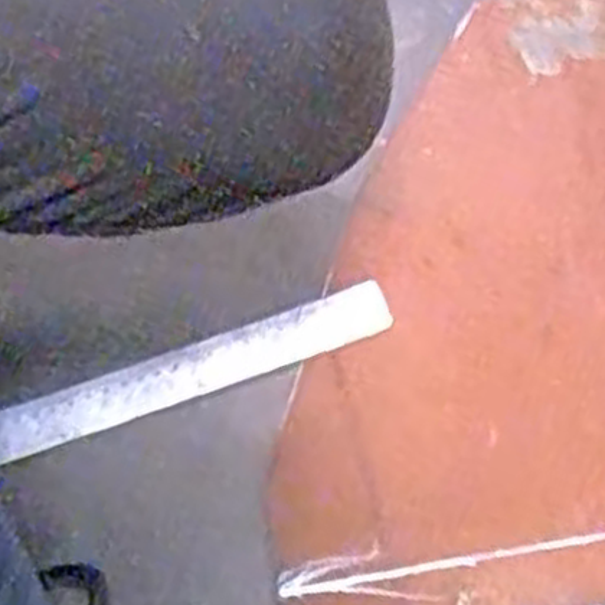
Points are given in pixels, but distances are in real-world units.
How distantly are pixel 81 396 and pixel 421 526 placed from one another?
19.3 centimetres

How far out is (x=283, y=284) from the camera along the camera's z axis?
63.2cm

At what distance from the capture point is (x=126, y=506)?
59.5 centimetres

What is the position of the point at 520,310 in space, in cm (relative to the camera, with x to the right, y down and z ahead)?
(11.9, 0.4, 61.9)

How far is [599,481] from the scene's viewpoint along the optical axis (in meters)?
0.590

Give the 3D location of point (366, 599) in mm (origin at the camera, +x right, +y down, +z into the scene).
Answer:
(33, 151, 579)

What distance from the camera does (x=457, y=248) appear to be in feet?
2.079

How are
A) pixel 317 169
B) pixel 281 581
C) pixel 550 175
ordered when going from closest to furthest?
pixel 317 169 → pixel 281 581 → pixel 550 175

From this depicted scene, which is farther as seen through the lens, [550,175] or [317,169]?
[550,175]

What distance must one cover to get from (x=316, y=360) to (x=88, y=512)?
0.470 ft

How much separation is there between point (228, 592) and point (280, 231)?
0.197 metres

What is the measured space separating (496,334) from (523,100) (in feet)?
0.479

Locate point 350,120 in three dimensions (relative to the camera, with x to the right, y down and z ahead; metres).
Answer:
(0.017, -0.064, 0.399)

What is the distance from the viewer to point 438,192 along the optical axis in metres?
0.646

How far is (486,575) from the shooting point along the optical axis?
582 mm

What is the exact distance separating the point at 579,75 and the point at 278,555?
32.4 cm

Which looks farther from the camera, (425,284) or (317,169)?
(425,284)

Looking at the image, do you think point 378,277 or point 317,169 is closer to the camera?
point 317,169

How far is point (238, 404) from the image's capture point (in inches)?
24.24

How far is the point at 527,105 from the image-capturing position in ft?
2.168

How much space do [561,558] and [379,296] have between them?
0.167m

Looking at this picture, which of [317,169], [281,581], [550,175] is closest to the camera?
[317,169]

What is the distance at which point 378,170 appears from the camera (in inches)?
25.76
